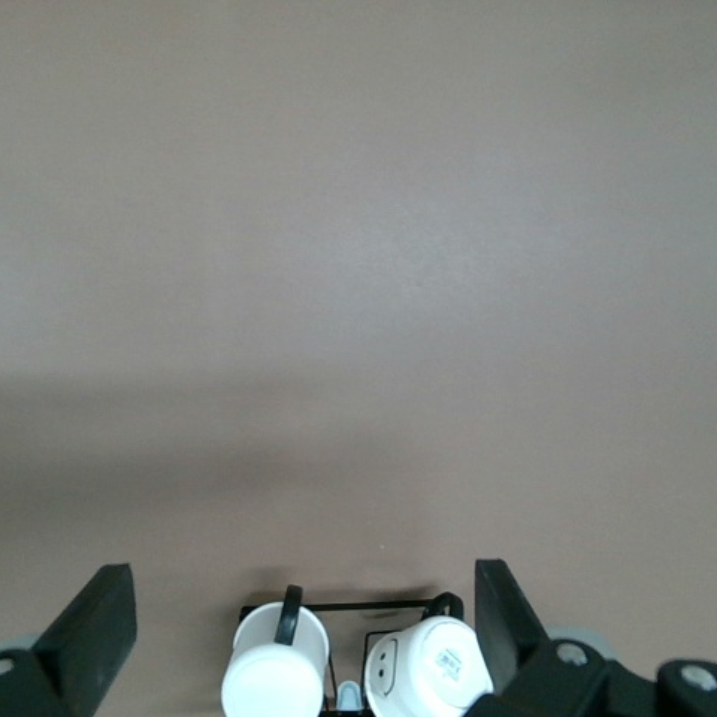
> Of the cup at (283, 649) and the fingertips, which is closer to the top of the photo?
the fingertips
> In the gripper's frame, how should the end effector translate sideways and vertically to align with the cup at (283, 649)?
left 39 mm / down 224 mm
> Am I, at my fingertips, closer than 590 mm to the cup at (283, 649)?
yes
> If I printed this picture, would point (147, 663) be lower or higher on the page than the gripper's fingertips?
lower
